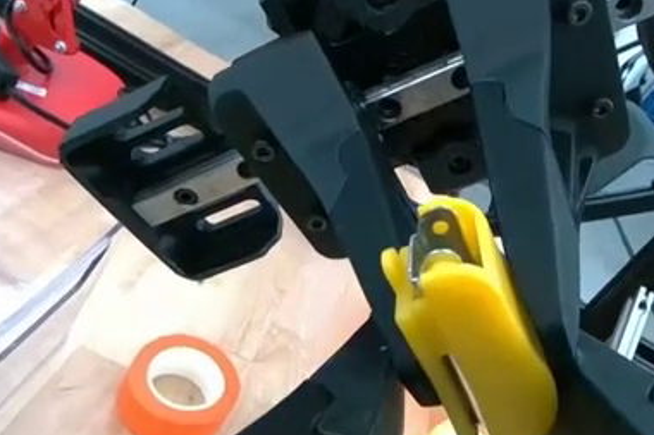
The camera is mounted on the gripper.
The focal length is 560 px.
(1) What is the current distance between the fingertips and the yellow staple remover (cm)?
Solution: ~3.6 cm.
